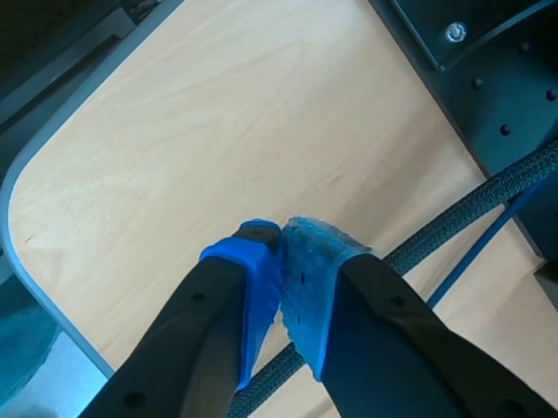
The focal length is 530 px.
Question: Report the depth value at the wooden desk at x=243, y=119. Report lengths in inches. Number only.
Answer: 11.4

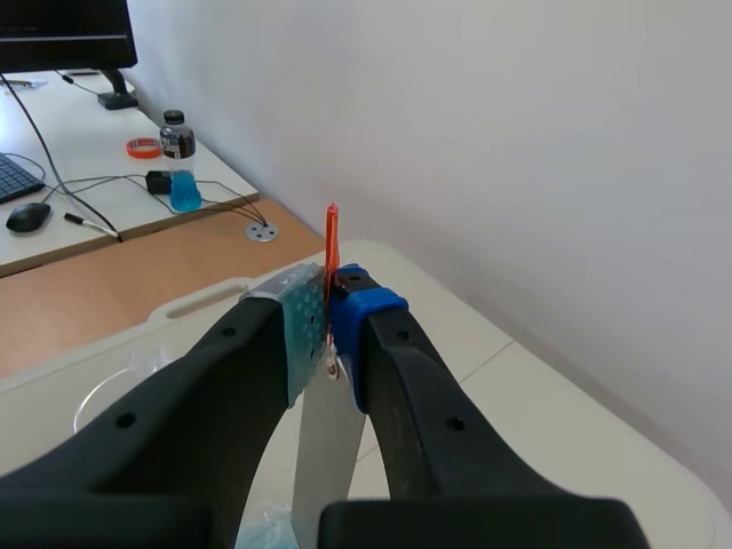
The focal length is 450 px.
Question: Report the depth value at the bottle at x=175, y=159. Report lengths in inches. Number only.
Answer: 38.3

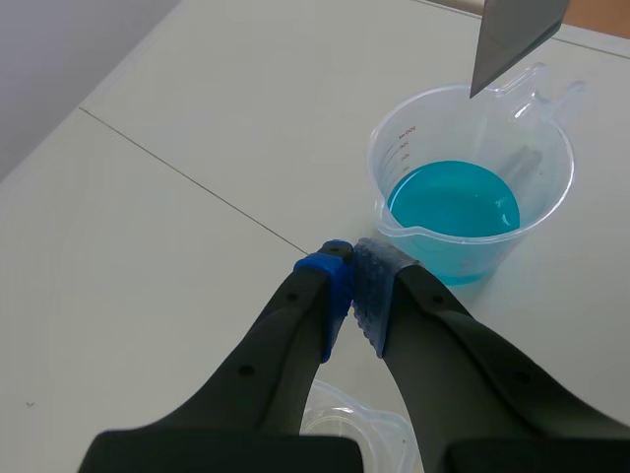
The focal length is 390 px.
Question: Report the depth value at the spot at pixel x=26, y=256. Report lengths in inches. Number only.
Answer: 13.1

